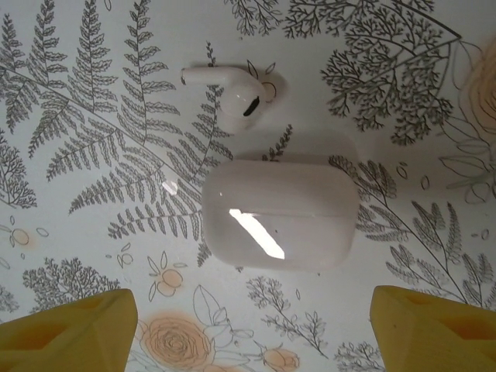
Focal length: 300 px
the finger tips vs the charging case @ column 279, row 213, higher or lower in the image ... Lower.
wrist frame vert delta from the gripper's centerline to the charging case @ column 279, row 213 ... 1.7 cm up.
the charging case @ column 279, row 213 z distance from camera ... 10.8 cm.
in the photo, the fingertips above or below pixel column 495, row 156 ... Below.
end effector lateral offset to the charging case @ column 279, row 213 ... 0.9 cm to the right.
